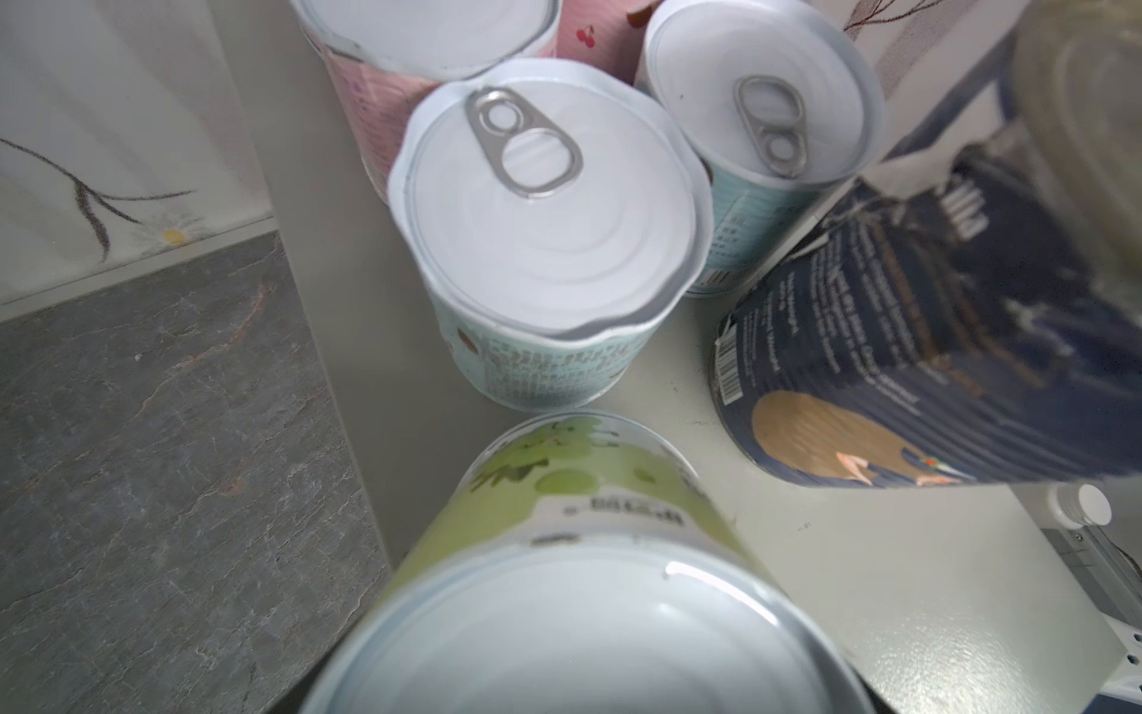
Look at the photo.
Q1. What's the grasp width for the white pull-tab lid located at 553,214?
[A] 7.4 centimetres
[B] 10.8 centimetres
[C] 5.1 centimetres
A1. [A]

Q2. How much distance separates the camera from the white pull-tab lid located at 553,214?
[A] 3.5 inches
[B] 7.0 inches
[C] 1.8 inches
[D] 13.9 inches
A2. [A]

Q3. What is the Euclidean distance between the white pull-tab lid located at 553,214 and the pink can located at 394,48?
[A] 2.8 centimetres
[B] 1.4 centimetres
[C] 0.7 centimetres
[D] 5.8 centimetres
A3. [D]

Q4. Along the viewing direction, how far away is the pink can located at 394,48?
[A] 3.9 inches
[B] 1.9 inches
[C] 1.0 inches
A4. [A]

